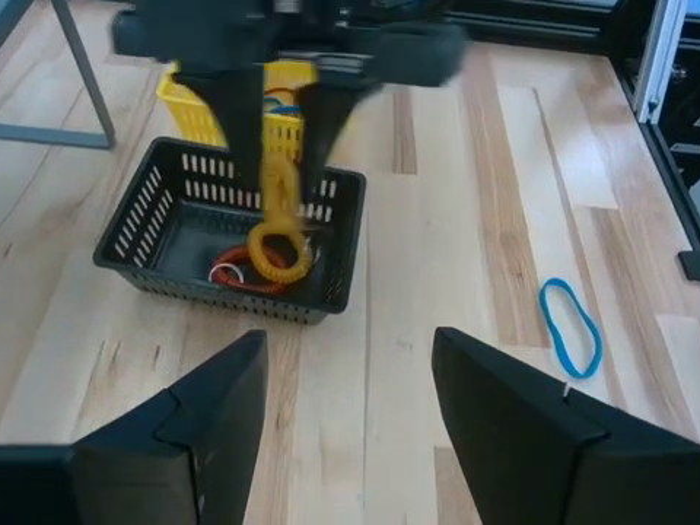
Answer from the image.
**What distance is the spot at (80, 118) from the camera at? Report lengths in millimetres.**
approximately 403 millimetres

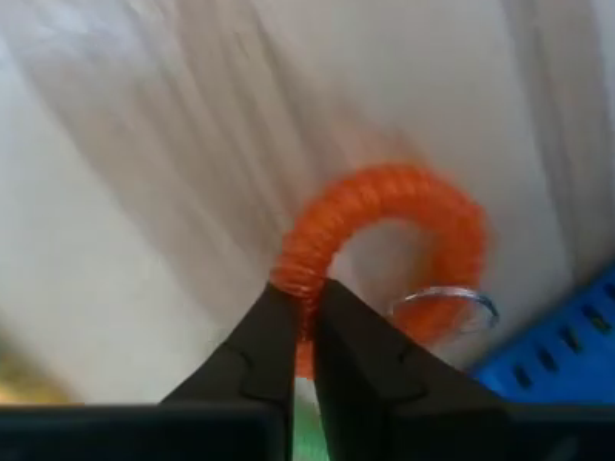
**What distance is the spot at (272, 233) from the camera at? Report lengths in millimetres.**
approximately 116 millimetres

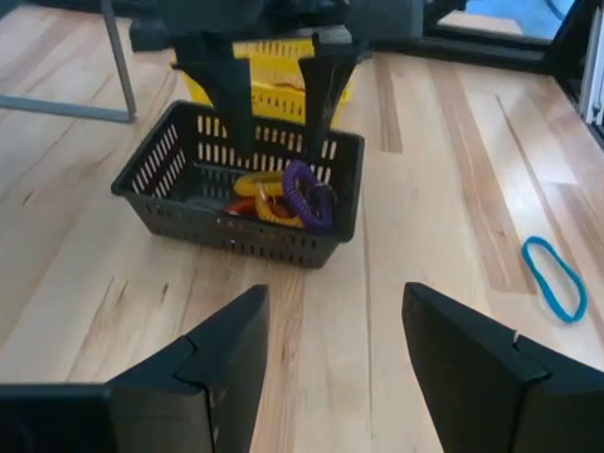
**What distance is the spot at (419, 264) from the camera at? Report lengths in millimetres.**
approximately 312 millimetres

